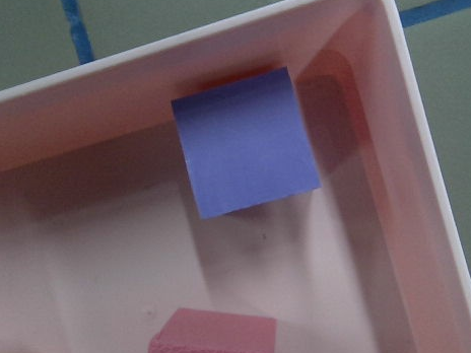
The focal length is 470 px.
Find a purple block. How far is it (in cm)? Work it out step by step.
Location: (245, 144)
Endpoints: (228, 84), (261, 203)
Span in pixels = √((261 − 228)² + (203 − 84)²) = 123 px
Real span ≈ 6.0 cm
Depth = focal length × real span ÷ span in pixels = 470 × 6.0 ÷ 123 = 22.9 cm
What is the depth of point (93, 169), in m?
0.29
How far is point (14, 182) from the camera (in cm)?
29.7
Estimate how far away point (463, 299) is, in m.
0.19
